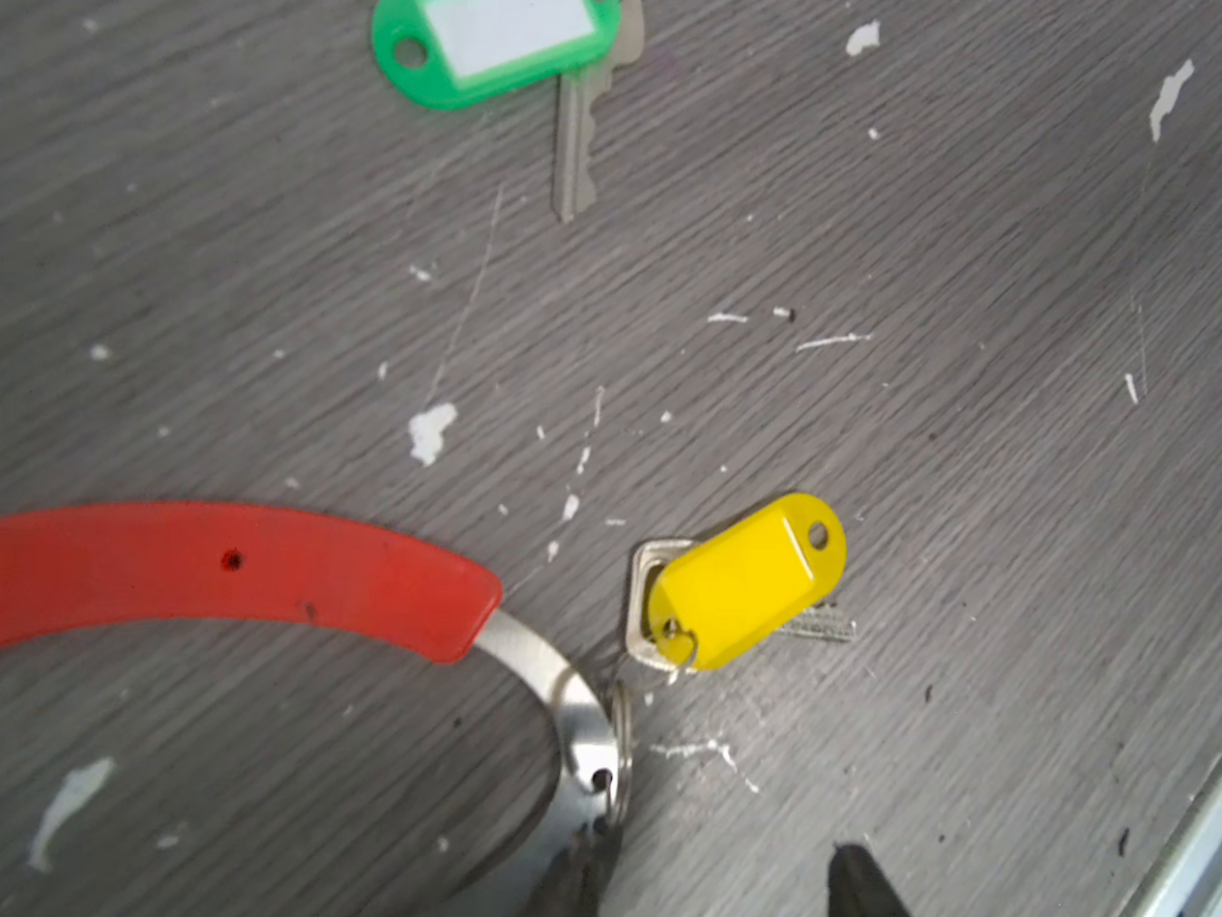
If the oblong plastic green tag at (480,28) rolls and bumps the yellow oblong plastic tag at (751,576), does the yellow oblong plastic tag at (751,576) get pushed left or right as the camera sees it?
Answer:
right
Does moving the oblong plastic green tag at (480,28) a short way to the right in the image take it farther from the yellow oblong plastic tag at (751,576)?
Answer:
no
